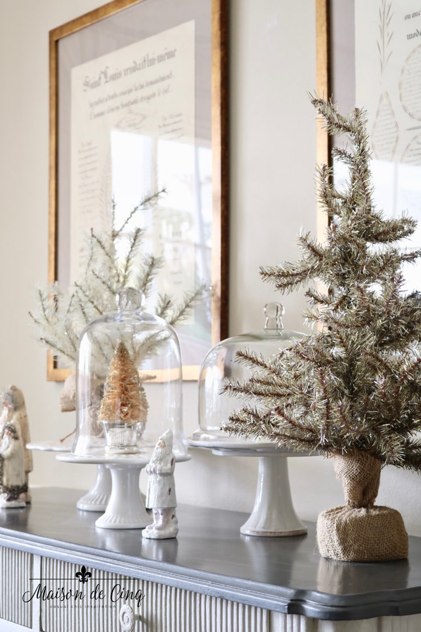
The real-world width of the burlap wrapped tree base at column 361, row 516 is close to 0.14 m.
In this image, the depth of the glass cloche at column 127, row 382 is roughly 2.02 m.
Measured across, the white pedestal cake stand at column 122, row 489 comes to 0.18 m.
Along its longest axis, the glass cloche at column 127, row 382 measures 0.27 m.
